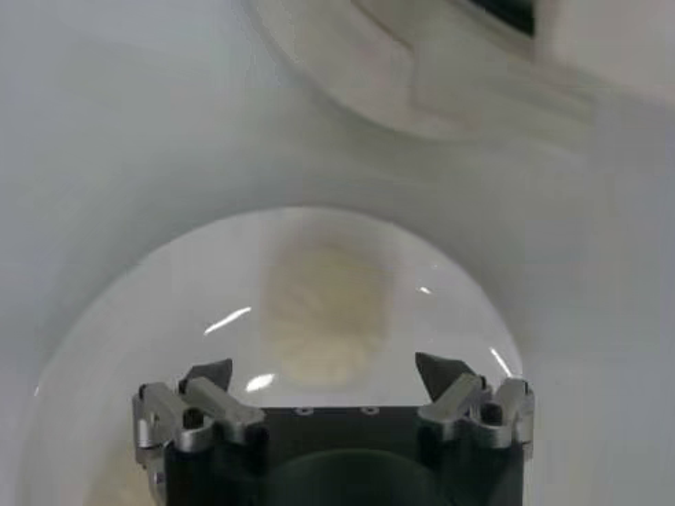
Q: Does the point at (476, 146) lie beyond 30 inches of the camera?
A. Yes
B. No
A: B
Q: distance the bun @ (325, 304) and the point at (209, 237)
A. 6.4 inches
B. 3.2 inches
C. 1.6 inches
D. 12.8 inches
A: B
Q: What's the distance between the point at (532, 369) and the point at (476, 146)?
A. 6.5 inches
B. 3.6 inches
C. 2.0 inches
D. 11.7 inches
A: A
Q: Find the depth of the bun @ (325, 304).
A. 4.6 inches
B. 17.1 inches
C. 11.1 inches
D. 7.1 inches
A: C
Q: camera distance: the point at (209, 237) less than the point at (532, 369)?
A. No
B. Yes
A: B
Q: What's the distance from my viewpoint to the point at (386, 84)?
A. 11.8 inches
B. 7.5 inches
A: A
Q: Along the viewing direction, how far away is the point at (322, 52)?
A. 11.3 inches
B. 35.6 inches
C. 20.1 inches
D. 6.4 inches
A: A
